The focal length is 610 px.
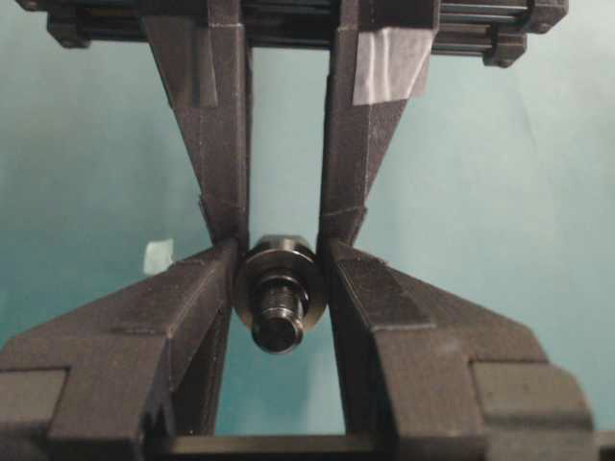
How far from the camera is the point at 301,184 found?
0.826 feet

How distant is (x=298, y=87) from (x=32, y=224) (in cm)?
12.9

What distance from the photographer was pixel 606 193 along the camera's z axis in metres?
0.285

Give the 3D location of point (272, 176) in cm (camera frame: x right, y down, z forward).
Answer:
(-1.0, -2.1, 25.1)

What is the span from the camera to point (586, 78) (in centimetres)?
32.7

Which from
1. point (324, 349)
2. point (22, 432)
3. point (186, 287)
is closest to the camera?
point (22, 432)

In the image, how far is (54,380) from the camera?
0.237ft

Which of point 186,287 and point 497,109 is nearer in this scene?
point 186,287

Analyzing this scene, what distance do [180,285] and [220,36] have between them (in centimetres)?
4.8

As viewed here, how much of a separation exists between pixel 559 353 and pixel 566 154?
106 millimetres

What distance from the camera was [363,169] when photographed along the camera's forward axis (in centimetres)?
12.5

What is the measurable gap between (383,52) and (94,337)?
76mm

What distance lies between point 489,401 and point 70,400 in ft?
0.156

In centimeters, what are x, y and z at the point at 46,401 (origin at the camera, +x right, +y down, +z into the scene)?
(-2.8, 2.0, 6.9)

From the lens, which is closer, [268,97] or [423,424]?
[423,424]

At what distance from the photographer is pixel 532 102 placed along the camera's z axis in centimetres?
30.8

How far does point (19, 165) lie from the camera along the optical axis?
0.232m

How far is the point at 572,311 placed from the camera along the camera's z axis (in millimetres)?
246

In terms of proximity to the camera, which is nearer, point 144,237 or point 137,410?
point 137,410

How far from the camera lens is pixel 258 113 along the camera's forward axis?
0.876 feet

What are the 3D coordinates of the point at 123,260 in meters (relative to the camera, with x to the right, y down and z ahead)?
(-0.062, 0.012, 0.219)

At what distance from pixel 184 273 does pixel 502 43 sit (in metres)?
0.084

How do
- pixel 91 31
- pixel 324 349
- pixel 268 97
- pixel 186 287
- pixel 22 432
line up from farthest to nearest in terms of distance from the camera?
pixel 268 97
pixel 324 349
pixel 91 31
pixel 186 287
pixel 22 432
